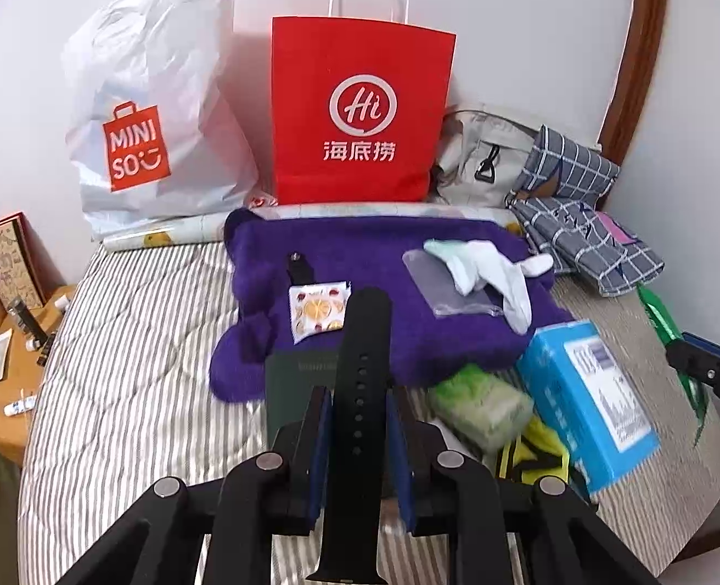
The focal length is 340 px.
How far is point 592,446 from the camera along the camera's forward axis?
20.1 centimetres

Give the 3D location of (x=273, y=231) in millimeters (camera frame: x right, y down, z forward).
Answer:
(-100, -71, 379)

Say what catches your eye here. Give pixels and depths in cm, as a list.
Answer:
- beige bag (477, 155): 47.1 cm
- white plastic bag (154, 116): 28.0 cm
- green tissue pack (477, 407): 23.9 cm
- black watch strap (363, 347): 13.4 cm
- blue box (581, 396): 22.6 cm
- purple plush cloth (363, 253): 40.1 cm

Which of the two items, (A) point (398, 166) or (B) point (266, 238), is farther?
(A) point (398, 166)

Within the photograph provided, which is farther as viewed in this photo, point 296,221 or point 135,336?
point 296,221

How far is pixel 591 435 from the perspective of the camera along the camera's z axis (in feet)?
0.672

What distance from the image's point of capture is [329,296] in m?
0.335

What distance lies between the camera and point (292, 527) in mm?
61

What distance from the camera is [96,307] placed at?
11.99 inches

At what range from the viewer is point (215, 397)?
0.849 feet

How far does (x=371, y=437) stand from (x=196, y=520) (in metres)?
0.068

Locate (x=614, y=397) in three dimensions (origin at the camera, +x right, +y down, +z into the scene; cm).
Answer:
(22.6, 8.9, 22.5)

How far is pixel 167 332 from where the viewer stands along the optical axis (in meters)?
0.299

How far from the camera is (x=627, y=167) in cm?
55.8

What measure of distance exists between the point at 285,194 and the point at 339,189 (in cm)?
7.7

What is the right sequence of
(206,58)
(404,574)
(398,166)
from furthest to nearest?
(398,166) > (206,58) > (404,574)

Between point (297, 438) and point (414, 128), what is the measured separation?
1.400ft

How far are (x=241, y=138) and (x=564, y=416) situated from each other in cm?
48.1
